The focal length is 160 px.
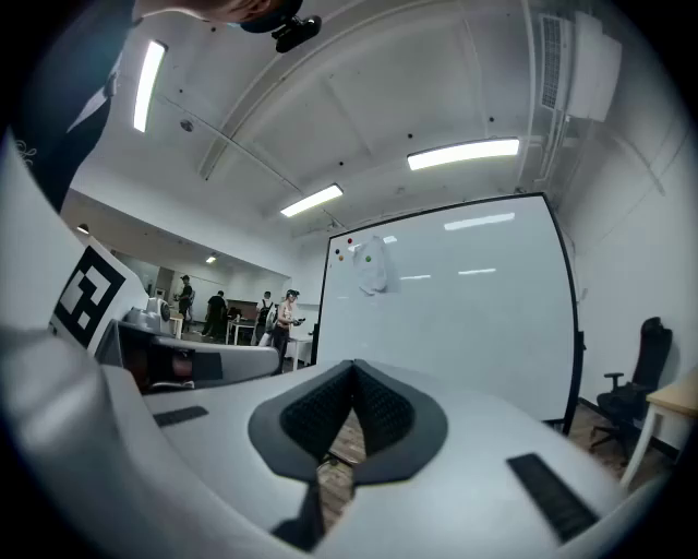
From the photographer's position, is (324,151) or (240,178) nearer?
(324,151)

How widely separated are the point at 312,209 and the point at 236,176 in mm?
1606

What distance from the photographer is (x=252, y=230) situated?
3160 mm

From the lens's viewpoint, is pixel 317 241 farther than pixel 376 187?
Yes

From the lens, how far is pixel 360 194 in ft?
9.15

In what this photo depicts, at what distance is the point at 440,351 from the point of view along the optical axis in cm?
56.7

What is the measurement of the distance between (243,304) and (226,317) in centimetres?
62.6

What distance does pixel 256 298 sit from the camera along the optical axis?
4379mm

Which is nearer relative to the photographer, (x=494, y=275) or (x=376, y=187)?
(x=494, y=275)

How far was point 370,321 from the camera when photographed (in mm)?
777

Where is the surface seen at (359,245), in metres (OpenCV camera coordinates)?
(0.044, -0.199, 0.933)

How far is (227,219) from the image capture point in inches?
105.30

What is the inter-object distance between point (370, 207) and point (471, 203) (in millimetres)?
2697

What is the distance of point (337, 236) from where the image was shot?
106.1 centimetres

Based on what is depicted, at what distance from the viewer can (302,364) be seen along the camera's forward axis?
11.417 feet

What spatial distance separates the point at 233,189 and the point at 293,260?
2.16 metres

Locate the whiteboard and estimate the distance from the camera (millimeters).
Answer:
(458, 307), 569 millimeters

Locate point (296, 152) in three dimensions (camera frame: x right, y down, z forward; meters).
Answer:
(-0.840, -1.929, 2.062)
